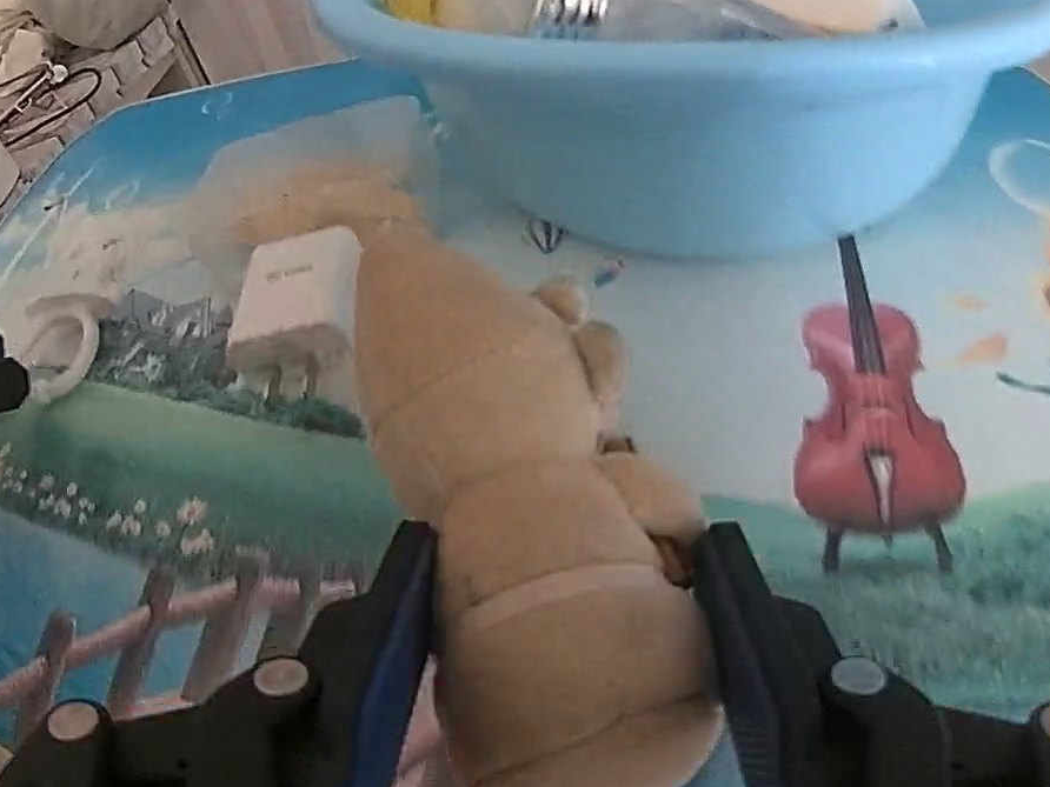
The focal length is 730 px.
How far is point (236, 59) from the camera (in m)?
1.002
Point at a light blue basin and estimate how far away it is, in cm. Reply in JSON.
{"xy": [751, 148], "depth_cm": 15.6}
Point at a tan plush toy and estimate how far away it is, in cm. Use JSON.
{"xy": [575, 685], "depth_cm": 8.9}
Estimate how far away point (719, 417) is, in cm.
18.3
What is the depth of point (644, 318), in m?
0.208
